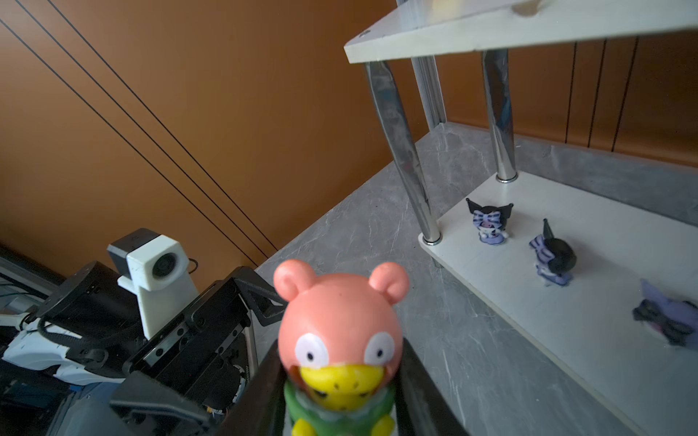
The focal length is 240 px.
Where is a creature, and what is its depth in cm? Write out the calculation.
Position in the image: (340, 332)
Edges: (279, 347), (402, 347)
Span in pixels = 402 - 279 = 123 px
Actual span ~ 3.7 cm
Depth = focal length * actual span / span in pixels = 240 * 3.7 / 123 = 7.2 cm
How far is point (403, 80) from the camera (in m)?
0.69
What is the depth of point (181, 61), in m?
0.48
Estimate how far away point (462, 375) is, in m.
0.31
